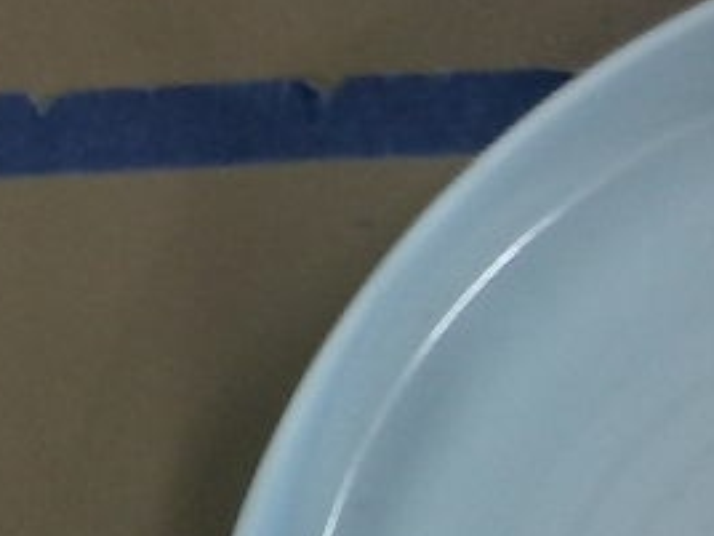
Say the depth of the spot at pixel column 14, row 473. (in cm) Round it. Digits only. 14
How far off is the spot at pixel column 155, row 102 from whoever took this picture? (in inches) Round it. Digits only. 6
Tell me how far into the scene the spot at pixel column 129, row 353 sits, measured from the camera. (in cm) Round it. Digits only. 14
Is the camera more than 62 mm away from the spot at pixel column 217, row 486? yep
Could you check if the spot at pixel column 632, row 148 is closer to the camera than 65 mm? nope
